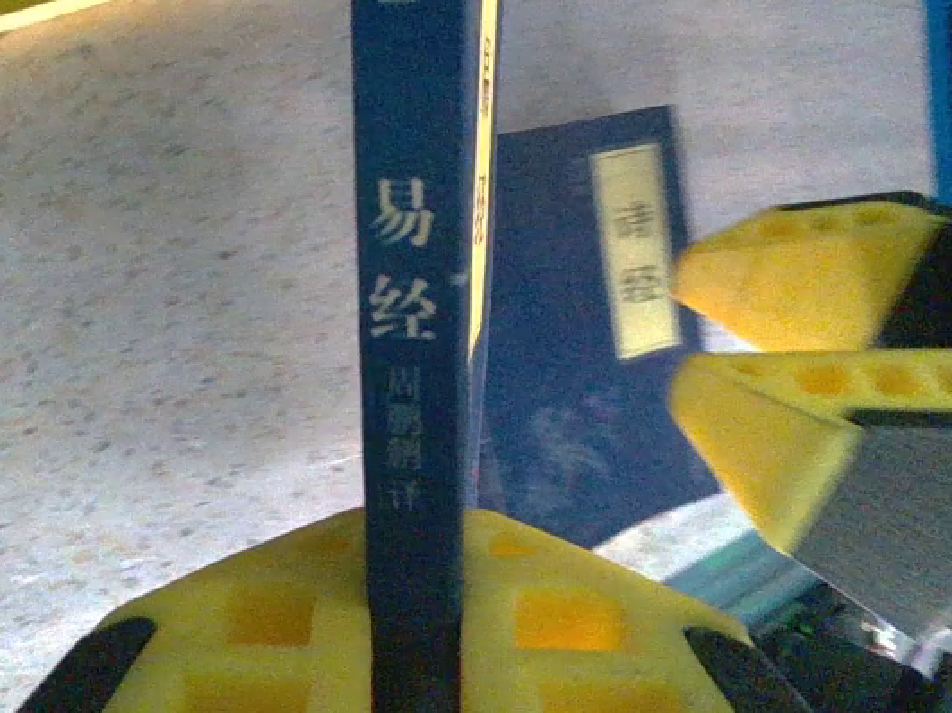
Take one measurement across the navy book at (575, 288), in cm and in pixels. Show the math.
Real span ≈ 17.9 cm
Endpoints: (557, 126), (604, 538)
Span in the image = sqrt((604 - 557)^2 + (538 - 126)^2) = 415 px
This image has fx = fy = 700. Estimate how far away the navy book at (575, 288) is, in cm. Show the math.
Distance = focal length * real span / span in the image = 700 * 17.9 / 415 = 30.2 cm
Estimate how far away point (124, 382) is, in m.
0.214
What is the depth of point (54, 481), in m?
0.204
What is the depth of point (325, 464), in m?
0.251
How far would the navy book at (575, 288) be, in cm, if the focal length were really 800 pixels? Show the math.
Distance = focal length * real span / span in the image = 800 * 17.9 / 415 = 34.5 cm
